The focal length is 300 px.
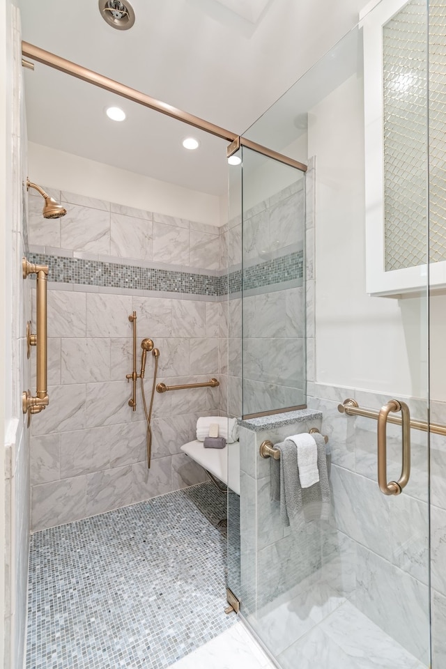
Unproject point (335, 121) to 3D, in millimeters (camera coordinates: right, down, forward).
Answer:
(500, -945, 1354)

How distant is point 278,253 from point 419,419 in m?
0.92

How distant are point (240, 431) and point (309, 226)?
1.01m

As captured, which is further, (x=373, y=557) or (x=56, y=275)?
(x=56, y=275)

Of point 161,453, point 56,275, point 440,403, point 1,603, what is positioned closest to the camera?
point 1,603

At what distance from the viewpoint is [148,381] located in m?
2.40

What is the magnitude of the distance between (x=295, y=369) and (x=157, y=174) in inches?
75.7

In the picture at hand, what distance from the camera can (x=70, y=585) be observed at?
5.11 feet

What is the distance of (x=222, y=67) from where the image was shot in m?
1.42

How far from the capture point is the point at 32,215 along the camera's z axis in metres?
1.97

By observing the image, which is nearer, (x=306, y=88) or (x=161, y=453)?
(x=306, y=88)

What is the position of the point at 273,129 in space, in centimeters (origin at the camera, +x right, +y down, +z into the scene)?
(24, -99, 148)

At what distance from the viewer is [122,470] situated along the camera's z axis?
2.29 m

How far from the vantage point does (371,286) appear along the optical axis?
3.65ft

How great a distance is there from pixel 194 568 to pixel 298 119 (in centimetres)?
239

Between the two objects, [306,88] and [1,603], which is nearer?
[1,603]

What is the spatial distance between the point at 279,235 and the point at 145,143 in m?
1.24

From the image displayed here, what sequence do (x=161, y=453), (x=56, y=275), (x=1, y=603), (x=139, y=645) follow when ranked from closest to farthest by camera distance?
(x=1, y=603) → (x=139, y=645) → (x=56, y=275) → (x=161, y=453)

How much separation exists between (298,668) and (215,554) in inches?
27.2

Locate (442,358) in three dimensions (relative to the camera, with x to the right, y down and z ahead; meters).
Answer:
(0.77, 0.08, 1.07)

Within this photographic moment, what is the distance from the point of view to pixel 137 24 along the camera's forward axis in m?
1.24

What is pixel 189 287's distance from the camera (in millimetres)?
2609

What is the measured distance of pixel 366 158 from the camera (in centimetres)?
115
